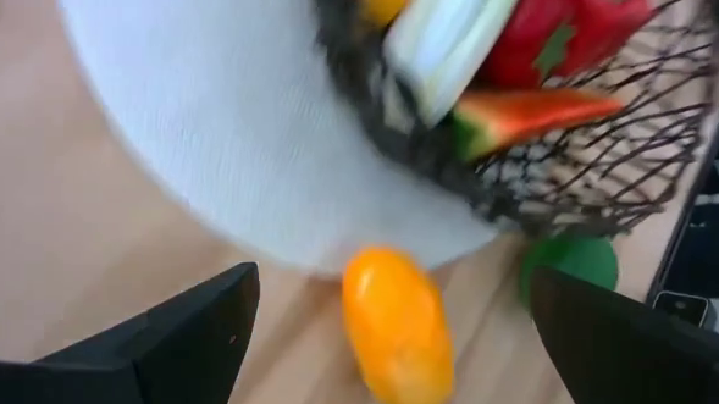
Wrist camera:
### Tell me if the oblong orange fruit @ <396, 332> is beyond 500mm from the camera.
no

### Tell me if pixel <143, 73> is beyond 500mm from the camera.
no

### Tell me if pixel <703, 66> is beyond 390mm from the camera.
yes

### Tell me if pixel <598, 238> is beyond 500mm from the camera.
no

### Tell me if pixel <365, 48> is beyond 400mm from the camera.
no

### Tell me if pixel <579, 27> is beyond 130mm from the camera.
yes

